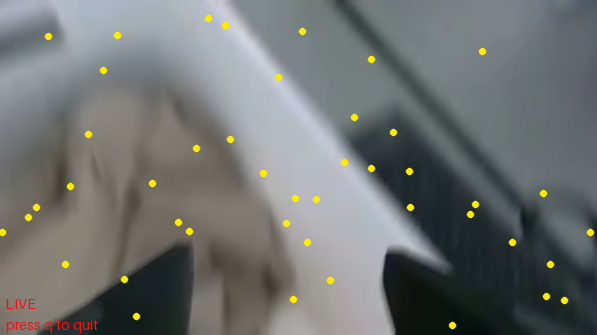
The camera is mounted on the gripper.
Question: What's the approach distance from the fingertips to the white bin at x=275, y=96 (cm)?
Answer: 23.2

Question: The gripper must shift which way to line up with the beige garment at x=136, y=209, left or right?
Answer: left

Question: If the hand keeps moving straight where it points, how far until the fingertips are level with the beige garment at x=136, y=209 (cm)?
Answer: 22.8

